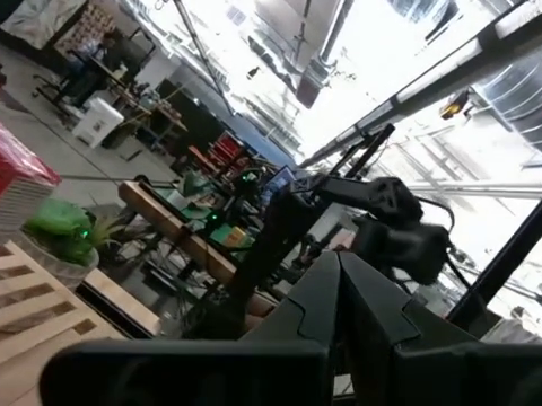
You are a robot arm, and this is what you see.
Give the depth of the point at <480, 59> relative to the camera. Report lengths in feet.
6.5
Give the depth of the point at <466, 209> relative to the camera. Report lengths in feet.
13.5
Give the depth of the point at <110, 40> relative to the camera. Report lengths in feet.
15.0
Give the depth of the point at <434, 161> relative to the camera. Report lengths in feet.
13.9
